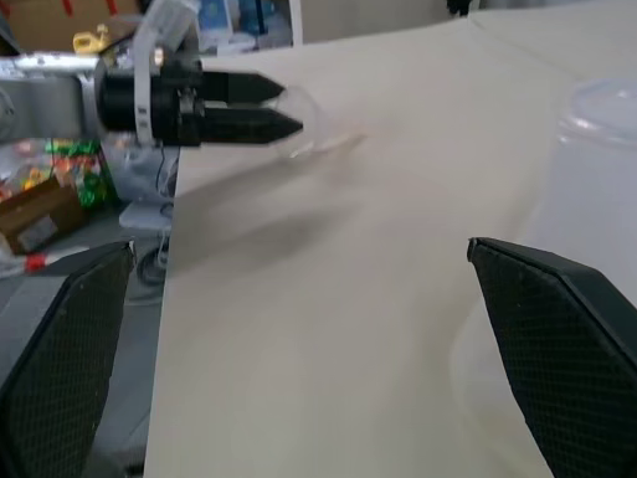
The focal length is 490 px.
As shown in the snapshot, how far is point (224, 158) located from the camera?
43.4cm

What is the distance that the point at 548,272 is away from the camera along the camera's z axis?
8.1cm

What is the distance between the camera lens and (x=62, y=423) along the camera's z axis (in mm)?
65

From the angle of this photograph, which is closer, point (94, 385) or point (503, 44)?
point (94, 385)

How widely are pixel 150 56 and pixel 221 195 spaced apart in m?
0.12

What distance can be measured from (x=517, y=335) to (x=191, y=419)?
0.599 ft

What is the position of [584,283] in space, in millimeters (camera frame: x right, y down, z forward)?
(39, 7, 76)

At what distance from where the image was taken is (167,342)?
0.879ft

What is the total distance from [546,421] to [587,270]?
24 millimetres

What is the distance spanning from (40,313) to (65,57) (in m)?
0.34

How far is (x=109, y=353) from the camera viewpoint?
8.4 centimetres

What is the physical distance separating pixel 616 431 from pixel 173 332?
0.24 meters

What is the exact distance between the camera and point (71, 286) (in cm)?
7.1

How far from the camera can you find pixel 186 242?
0.34 meters

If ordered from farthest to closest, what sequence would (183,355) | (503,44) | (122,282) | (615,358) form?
(503,44) → (183,355) → (122,282) → (615,358)

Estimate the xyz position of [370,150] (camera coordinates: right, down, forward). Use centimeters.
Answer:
(4.4, -7.8, 42.9)

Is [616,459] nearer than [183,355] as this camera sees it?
Yes

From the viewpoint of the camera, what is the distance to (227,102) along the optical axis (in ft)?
1.31

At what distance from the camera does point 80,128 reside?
1.121 feet

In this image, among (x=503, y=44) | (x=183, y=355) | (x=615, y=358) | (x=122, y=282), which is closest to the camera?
(x=615, y=358)

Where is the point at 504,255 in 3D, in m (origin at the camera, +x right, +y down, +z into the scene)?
(0.034, 0.003, 0.094)

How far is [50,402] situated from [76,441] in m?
0.01

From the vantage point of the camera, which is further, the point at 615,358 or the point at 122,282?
the point at 122,282
